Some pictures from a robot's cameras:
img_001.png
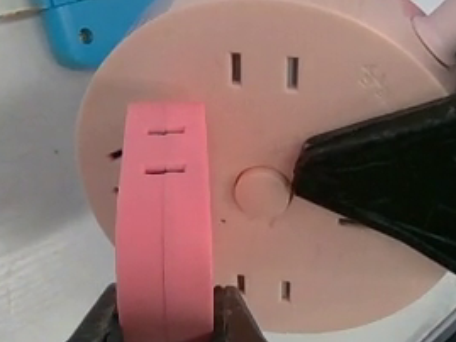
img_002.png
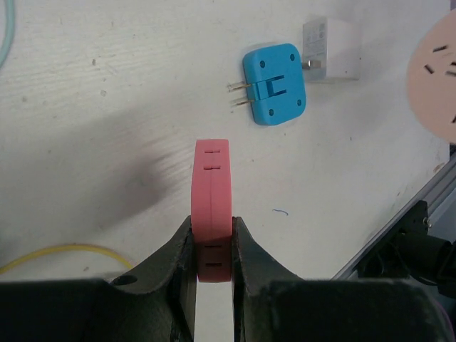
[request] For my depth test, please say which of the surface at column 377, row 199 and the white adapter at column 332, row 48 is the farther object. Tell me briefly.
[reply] the surface at column 377, row 199
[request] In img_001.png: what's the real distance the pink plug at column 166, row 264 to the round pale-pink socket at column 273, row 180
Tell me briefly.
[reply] About 55 mm, straight-line.
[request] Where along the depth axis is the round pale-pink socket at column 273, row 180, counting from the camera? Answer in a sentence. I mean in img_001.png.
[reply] The depth is 160 mm.
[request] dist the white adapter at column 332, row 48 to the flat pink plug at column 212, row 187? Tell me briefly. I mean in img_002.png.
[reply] Somewhere around 207 mm.
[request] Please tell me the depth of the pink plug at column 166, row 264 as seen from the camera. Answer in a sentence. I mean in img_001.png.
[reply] It's about 111 mm away.
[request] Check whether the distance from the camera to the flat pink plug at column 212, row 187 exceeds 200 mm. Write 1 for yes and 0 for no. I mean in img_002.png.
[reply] 0
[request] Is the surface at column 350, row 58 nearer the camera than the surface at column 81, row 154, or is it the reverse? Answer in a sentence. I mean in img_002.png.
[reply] The surface at column 81, row 154 is closer to the camera.
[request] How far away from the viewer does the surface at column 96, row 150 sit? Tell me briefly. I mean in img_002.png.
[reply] About 177 mm.
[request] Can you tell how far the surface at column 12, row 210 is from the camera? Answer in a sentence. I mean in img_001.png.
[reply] It's about 244 mm away.
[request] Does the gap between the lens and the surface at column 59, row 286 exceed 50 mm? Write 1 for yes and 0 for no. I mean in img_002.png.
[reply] 0
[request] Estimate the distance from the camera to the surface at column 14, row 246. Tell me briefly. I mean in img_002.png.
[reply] 160 mm.
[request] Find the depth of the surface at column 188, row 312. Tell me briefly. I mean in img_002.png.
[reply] Close to 105 mm.
